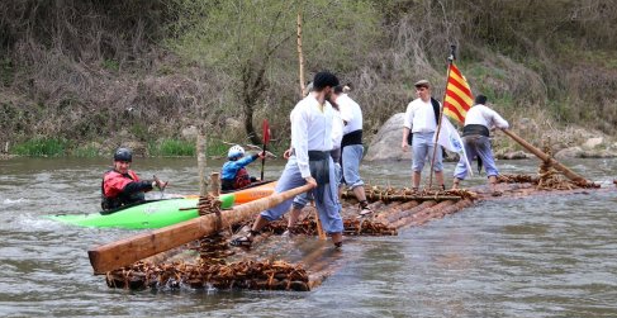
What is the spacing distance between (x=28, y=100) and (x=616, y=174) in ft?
53.0

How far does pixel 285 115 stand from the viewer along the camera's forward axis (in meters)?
29.6

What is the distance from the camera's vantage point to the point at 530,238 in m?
12.1

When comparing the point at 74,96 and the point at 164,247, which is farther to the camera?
the point at 74,96

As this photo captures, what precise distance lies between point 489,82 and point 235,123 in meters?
8.24

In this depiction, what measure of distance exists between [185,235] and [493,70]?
2659 cm

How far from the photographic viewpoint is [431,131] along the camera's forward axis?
52.2ft

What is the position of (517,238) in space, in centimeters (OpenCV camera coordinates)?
(229, 87, 1212)

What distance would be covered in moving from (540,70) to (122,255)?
2901 cm

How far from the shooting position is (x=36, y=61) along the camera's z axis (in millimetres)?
31585

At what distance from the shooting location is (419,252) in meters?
11.0

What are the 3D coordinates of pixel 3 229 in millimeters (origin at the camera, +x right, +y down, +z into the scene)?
(-3682, 856, 13263)

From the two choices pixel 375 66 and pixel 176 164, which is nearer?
pixel 176 164

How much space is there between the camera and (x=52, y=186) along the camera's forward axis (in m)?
19.5

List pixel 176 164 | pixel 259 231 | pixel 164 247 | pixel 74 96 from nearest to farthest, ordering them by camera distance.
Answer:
1. pixel 164 247
2. pixel 259 231
3. pixel 176 164
4. pixel 74 96

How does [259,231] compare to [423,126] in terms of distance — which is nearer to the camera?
[259,231]

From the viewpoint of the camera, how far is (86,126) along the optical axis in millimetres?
30276

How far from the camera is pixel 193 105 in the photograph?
3081 centimetres

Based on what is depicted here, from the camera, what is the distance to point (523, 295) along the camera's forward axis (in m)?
8.70

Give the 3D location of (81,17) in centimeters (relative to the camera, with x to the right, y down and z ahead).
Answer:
(-681, -426, 3301)

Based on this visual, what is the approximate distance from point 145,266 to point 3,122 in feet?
70.8

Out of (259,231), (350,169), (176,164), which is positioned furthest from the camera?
(176,164)

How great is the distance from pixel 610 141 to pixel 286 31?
33.3 ft
